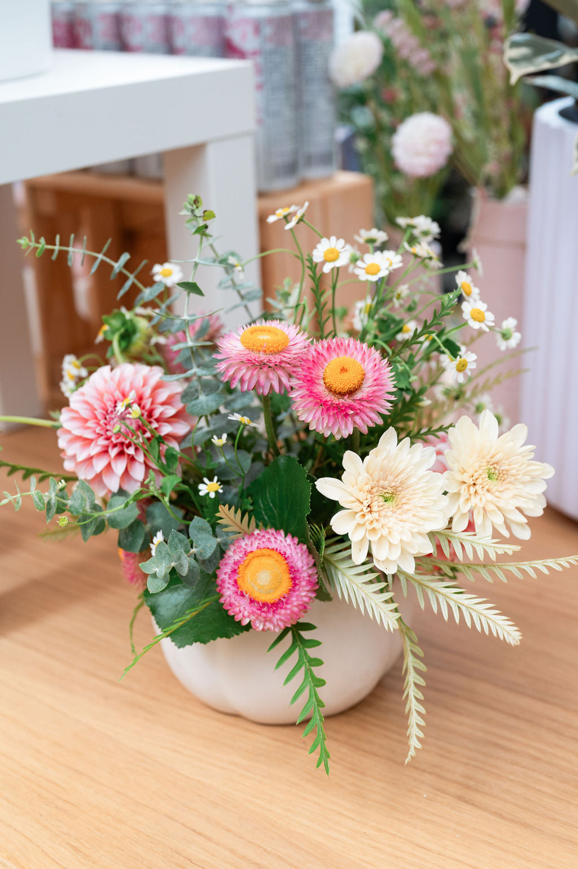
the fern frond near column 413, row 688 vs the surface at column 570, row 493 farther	the surface at column 570, row 493
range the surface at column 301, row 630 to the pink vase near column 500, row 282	617 mm
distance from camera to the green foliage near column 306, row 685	764 mm
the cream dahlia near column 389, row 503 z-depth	758 mm
